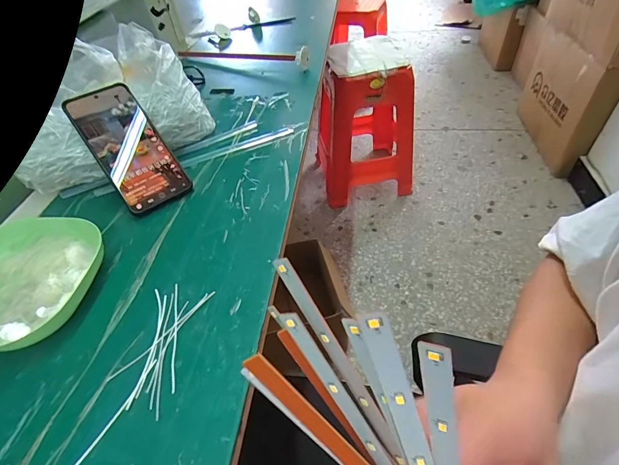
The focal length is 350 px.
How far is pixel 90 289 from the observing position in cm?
33.6

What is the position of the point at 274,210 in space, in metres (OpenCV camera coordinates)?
(-0.041, -0.026, 0.402)

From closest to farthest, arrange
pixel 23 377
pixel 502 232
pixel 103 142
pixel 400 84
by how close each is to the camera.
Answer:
pixel 23 377 < pixel 103 142 < pixel 400 84 < pixel 502 232

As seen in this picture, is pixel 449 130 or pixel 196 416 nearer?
pixel 196 416

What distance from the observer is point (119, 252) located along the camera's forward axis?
1.201 ft

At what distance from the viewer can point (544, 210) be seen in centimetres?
137.8

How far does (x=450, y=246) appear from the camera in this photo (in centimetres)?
130.2

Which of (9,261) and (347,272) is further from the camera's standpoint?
(347,272)

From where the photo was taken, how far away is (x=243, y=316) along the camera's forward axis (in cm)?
30.9

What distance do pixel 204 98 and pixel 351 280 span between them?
81.8 centimetres

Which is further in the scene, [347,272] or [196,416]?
[347,272]

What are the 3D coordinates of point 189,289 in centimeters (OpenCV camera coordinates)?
(-11.4, 5.4, 33.2)

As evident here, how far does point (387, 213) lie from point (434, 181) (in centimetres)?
30.6

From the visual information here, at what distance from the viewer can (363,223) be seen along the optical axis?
142.6 cm

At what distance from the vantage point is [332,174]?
4.649 ft

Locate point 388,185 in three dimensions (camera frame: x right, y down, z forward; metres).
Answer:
(0.335, -0.198, 1.489)

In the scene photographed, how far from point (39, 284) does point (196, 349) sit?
0.557 ft

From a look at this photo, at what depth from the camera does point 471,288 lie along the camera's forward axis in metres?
1.18

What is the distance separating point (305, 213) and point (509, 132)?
3.769ft

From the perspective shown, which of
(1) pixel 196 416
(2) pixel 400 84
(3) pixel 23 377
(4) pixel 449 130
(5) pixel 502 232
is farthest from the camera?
(4) pixel 449 130

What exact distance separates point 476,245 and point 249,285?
1.18 m

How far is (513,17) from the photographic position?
1985 mm

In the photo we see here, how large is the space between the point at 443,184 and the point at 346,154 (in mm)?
491
